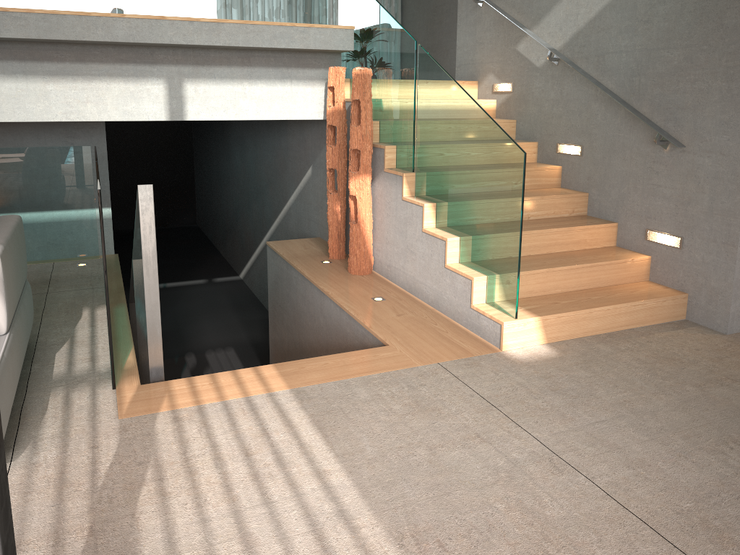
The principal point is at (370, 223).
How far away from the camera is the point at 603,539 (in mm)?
2069

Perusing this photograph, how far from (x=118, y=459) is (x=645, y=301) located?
3.11 m

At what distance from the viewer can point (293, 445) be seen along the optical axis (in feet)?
8.57

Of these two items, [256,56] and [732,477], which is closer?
[732,477]

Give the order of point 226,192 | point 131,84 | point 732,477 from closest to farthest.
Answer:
1. point 732,477
2. point 131,84
3. point 226,192

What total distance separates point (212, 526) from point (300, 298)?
3.20 meters

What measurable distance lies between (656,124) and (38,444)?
3915mm

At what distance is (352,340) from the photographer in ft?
13.9

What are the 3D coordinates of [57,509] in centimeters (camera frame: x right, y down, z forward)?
(-107, 98, 220)

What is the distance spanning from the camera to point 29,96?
15.4 feet

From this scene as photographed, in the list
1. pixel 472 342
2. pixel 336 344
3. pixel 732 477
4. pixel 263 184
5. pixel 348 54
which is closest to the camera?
pixel 732 477

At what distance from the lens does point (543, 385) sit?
317 centimetres

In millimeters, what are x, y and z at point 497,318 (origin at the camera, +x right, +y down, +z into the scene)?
(724, 536, 3624)

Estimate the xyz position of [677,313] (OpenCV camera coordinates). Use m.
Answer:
(1.98, 0.57, 4.10)

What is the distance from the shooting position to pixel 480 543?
2.04 m

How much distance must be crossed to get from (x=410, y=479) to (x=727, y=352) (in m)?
2.24

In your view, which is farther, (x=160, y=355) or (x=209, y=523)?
(x=160, y=355)

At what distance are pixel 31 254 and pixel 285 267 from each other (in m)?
2.11

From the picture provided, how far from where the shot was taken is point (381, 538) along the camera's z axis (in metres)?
2.07

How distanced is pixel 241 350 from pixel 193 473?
16.8ft

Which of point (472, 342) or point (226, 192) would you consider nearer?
point (472, 342)

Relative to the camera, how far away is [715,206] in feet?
12.8

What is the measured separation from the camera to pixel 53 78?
4728 millimetres
